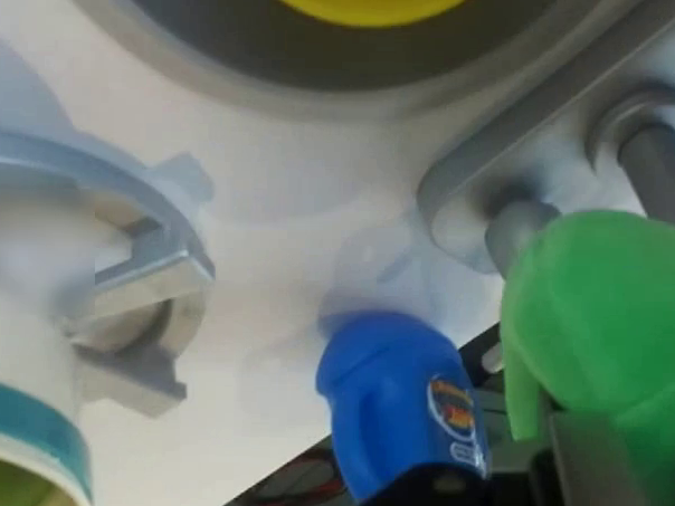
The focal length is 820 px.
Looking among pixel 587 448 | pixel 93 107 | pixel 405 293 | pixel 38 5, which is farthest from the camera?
pixel 405 293

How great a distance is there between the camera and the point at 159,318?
309mm

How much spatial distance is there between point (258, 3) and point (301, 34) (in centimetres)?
1.4

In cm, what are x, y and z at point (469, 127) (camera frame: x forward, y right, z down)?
(26.8, 4.4, -4.1)

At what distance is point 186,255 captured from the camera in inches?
10.21

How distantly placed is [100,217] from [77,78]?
1.71 inches

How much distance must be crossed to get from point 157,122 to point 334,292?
10.2 cm

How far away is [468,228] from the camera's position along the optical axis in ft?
0.93

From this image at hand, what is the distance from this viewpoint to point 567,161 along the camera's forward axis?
0.862 ft

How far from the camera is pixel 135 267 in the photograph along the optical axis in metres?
0.26

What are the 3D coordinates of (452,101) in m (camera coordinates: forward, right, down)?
(0.259, 0.036, -0.048)

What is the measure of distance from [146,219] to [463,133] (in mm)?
103

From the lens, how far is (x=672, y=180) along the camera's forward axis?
23.3 centimetres

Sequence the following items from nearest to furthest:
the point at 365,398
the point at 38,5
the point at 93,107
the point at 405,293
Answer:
1. the point at 38,5
2. the point at 93,107
3. the point at 365,398
4. the point at 405,293

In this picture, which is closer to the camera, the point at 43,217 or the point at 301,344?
the point at 43,217

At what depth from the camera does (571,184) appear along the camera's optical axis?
271mm

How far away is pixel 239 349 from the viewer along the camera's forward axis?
1.126 feet

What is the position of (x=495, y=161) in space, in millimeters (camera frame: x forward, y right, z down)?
(261, 51, -29)

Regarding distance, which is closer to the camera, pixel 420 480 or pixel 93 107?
pixel 420 480

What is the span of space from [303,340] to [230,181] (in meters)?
0.10

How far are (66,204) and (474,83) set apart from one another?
4.96 inches

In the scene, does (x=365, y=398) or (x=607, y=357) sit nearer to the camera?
(x=607, y=357)

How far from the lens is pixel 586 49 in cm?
24.9
